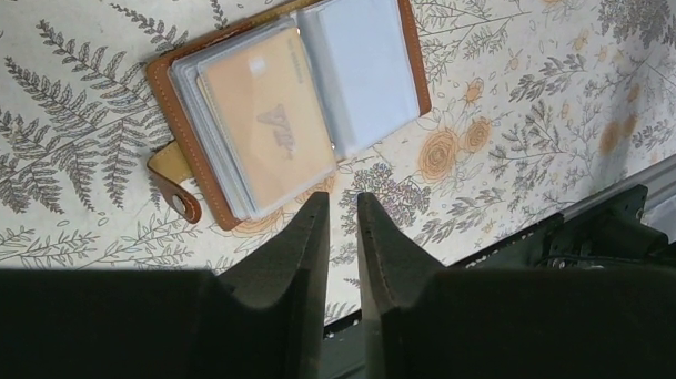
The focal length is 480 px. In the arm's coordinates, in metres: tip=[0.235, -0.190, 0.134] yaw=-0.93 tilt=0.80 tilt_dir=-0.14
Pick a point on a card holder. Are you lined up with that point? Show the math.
Card holder: at (184, 152)
Spot straight below the gripper: (219, 114)
Gap right in the picture ≈ -0.016 m
Gap up in the picture ≈ -0.021 m
Picture right, in the arm's axes = (cos(yaw), sin(yaw)) = (cos(-0.93), sin(-0.93)) = (0.598, -0.802)
Picture up, in the arm's axes = (-sin(yaw), cos(yaw)) = (0.802, 0.598)
Move = gap right × picture right + gap up × picture up = -0.016 × (0.598, -0.802) + (-0.021) × (0.802, 0.598) = (-0.026, 0.000) m
Target = tip + move = (0.235, -0.190) + (-0.026, 0.000) = (0.209, -0.190) m
Distance to move = √((-0.026)² + 0.000²) = 0.026 m
Lined up (within 0.02 m)? 0.026 ≥ 0.02, so no
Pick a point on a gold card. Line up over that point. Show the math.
Gold card: at (260, 91)
Spot straight below the gripper: (219, 114)
Gap right in the picture ≈ 0.022 m
Gap up in the picture ≈ 0.007 m
Picture right, in the arm's axes = (cos(yaw), sin(yaw)) = (cos(-0.93), sin(-0.93)) = (0.598, -0.802)
Picture up, in the arm's axes = (-sin(yaw), cos(yaw)) = (0.802, 0.598)
Move = gap right × picture right + gap up × picture up = 0.022 × (0.598, -0.802) + 0.007 × (0.802, 0.598) = (0.019, -0.013) m
Target = tip + move = (0.235, -0.190) + (0.019, -0.013) = (0.254, -0.203) m
Distance to move = √(0.019² + (-0.013)²) = 0.023 m
Lined up before the move (within 0.02 m)? 0.023 ≥ 0.02, so no
